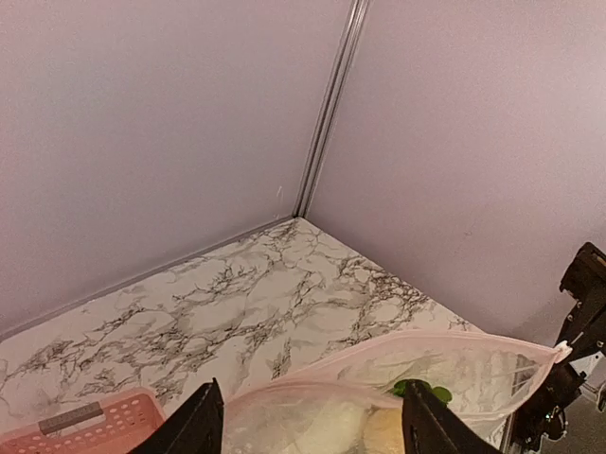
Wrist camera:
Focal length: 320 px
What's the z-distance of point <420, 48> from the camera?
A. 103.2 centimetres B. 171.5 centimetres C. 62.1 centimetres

C.

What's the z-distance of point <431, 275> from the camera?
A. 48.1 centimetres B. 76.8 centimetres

B.

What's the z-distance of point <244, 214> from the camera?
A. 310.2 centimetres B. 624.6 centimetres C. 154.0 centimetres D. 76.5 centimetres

D.

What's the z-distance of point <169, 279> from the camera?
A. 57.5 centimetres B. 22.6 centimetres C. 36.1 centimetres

A.

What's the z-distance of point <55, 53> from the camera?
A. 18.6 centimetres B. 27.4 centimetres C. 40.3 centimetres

B.

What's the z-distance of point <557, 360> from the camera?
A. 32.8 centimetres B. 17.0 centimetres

B.

